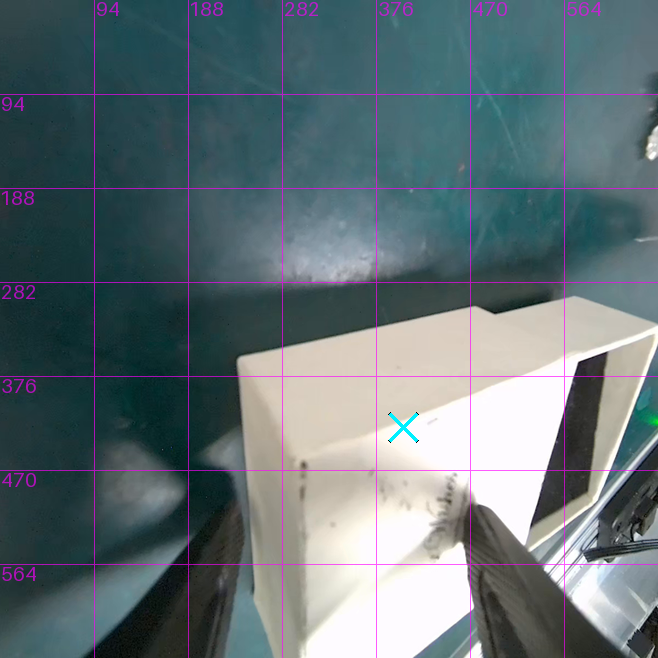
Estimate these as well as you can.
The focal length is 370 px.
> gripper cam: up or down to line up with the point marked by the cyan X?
up
